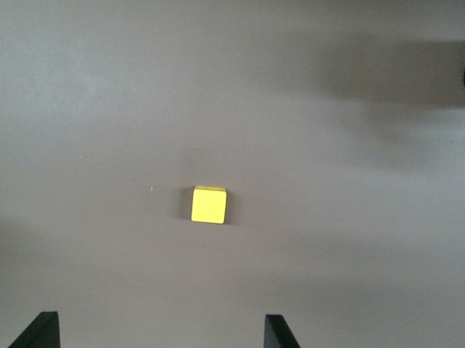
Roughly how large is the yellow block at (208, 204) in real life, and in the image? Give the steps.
True size ≈ 5.5 cm
Edge pixels: (207, 222), (210, 186)
Apparent size = √((210 − 207)² + (222 − 186)²) = 36 px
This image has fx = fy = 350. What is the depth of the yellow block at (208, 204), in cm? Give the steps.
Distance = focal length × true size / apparent size = 350 × 5.5 / 36 = 53.5 cm
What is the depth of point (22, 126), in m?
0.587
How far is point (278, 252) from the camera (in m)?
0.588
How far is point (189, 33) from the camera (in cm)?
54.6
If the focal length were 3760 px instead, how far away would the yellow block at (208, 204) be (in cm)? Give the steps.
Distance = focal length × true size / apparent size = 3760 × 5.5 / 36 = 574.4 cm
